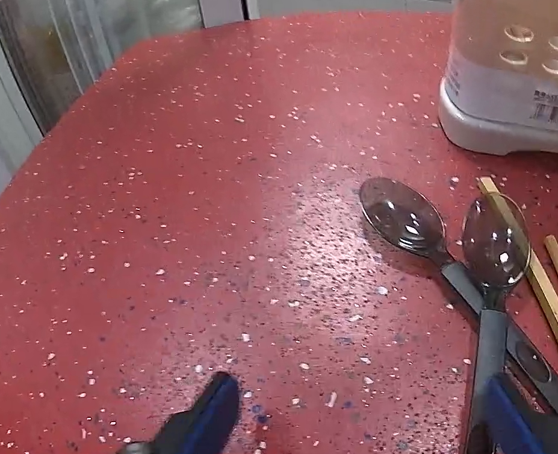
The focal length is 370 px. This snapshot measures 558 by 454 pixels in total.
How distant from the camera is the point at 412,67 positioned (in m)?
0.29

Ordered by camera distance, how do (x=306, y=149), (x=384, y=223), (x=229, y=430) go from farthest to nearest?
(x=306, y=149) → (x=384, y=223) → (x=229, y=430)

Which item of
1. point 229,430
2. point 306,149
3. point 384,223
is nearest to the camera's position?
point 229,430

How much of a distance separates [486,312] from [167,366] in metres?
0.14

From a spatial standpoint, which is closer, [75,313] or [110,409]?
[110,409]

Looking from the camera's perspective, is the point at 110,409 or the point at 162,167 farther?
the point at 162,167

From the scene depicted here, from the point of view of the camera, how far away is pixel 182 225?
0.671 ft

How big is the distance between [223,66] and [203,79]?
0.102 ft

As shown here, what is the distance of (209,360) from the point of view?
14.7cm

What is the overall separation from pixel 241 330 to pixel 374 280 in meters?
0.06

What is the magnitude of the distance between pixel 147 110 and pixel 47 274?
0.18 m

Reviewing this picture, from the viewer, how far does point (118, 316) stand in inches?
6.77

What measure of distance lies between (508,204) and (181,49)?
1.434 ft

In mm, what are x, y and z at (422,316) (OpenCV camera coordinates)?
(58, 36, 140)

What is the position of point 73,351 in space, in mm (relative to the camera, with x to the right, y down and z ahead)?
(-110, 58, 164)

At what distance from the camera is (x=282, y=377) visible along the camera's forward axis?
135mm

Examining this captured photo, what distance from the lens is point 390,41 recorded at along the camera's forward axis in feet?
1.14

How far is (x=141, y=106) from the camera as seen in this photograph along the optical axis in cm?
33.5

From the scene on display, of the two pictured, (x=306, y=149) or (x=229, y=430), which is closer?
(x=229, y=430)

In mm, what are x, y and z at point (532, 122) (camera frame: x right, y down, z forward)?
(143, -68, 175)

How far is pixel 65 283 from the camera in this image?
19.7 cm

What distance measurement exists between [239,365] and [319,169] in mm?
120

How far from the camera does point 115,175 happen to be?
0.26 m
